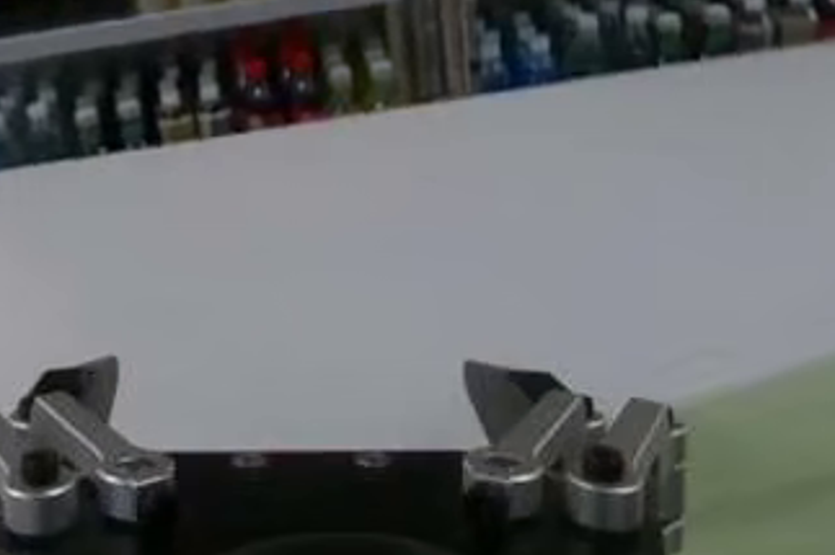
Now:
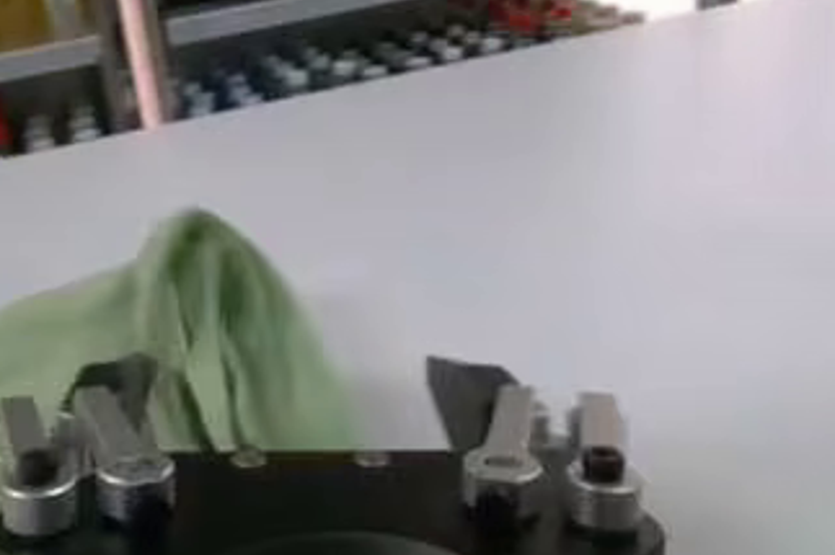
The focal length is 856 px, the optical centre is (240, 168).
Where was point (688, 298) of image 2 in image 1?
out of view
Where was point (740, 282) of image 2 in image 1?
out of view
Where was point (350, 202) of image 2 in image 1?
[738, 174]
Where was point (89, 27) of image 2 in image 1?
out of view
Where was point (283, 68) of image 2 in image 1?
[570, 9]
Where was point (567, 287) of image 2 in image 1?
out of view
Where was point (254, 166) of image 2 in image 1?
[637, 132]
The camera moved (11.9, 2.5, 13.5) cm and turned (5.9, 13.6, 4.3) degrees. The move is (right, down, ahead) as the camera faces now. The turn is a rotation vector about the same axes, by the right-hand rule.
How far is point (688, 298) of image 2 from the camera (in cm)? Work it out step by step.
Match in image 1: out of view, so can't triangulate
Depth by eye: about 32.6 cm
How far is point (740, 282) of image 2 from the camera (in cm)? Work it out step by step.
Match in image 1: out of view, so can't triangulate
Depth by eye: about 33.1 cm
